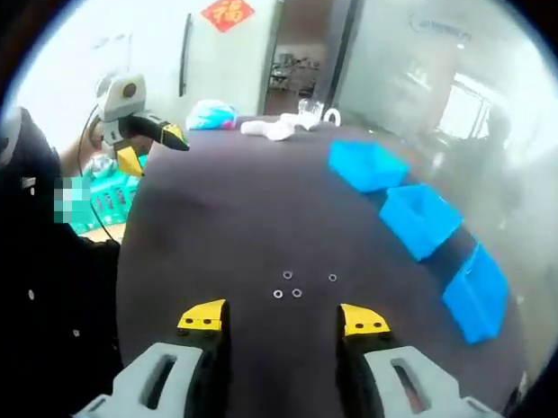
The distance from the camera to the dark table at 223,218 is 24.2 cm.
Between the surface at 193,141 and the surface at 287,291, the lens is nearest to the surface at 287,291.
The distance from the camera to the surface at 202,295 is 16.2 cm.
